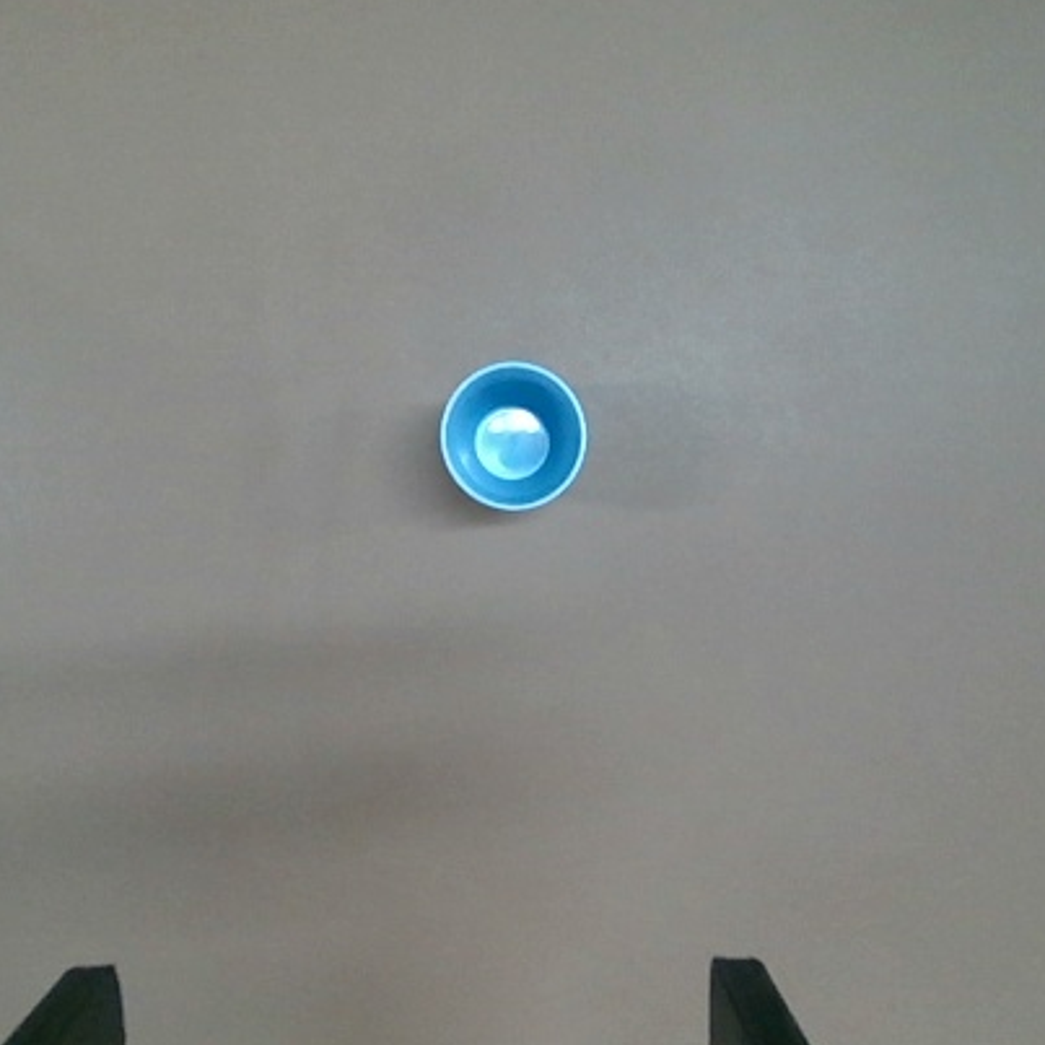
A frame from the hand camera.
Q: width check, the light-blue cup @ <514, 426> vs 10 cm: is it wider
1: No 2: Yes
A: 1
Q: How far does the light-blue cup @ <514, 426> lie from the point of view of this shot?
1: 30.8 cm 2: 61.0 cm
A: 2
